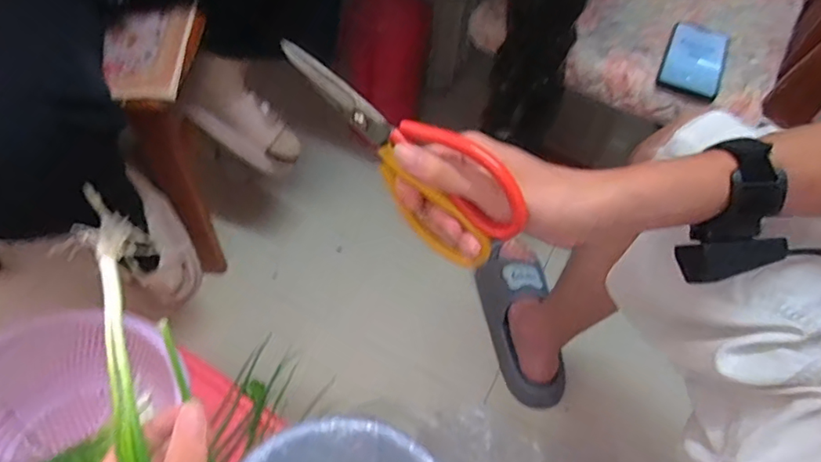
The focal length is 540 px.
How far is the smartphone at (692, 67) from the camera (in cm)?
76.2
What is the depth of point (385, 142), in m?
0.357
